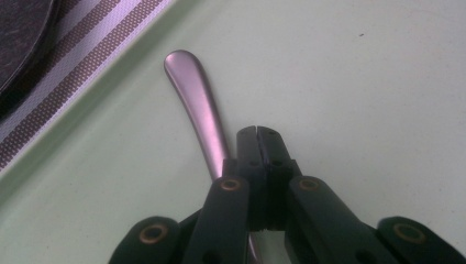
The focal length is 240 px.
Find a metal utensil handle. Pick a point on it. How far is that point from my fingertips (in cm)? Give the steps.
Where the fingertips would meet: pixel (253, 147), depth ≈ 11.4 cm
Metal utensil handle: pixel (198, 103), depth ≈ 12.1 cm
Forward = object depth - fingertip depth = 12.1 - 11.4 = 0.7 cm
Right of the fingertips ≈ -2.7 cm
Down from the fingertips ≈ -2.2 cm
Straight-line distance = sqrt(forward^2 + right^2 + down^2) = sqrt(0.7^2 + (-2.7)^2 + (-2.2)^2) = 3.6 cm
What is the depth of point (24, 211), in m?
0.111
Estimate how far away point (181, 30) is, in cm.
13.5
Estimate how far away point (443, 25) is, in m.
0.133
